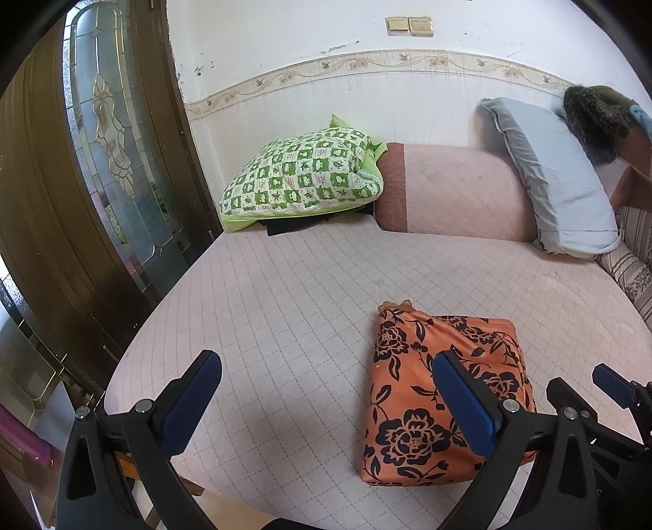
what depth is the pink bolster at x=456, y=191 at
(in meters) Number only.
0.60

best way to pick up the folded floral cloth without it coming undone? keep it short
Support it from underneath, keep it level

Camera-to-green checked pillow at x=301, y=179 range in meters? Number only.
0.60

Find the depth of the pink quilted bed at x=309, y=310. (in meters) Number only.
0.48

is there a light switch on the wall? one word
Yes

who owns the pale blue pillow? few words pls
Can't tell from the photo

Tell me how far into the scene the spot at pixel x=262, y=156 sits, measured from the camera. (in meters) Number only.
0.70

